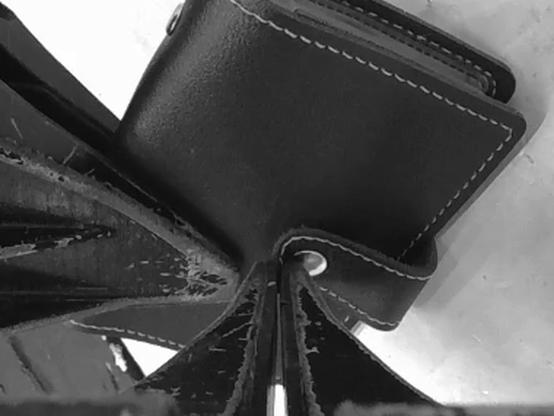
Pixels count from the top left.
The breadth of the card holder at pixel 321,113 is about 72 millimetres.
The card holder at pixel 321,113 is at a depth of 124 millimetres.
